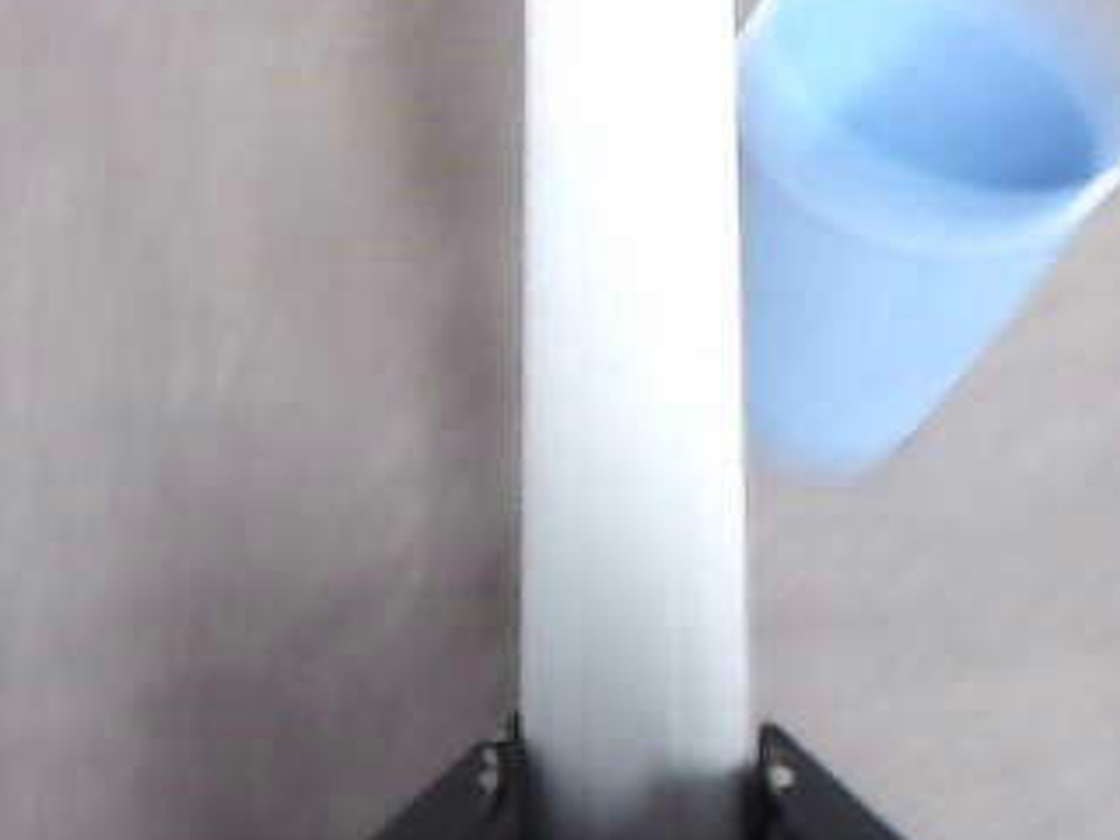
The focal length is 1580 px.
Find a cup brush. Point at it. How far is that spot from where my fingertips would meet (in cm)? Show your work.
Where the fingertips would meet: at (634, 781), depth ≈ 13.3 cm
Cup brush: at (635, 320), depth ≈ 11.9 cm
Forward = object depth - fingertip depth = 11.9 - 13.3 = -1.4 cm
Right of the fingertips ≈ 0.0 cm
Down from the fingertips ≈ -3.7 cm
Distance = √(forward² + right² + down²) = √((-1.4)² + 0.0² + (-3.7)²) = 4.0 cm
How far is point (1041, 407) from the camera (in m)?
0.42
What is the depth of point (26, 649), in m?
0.34
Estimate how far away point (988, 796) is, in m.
0.35
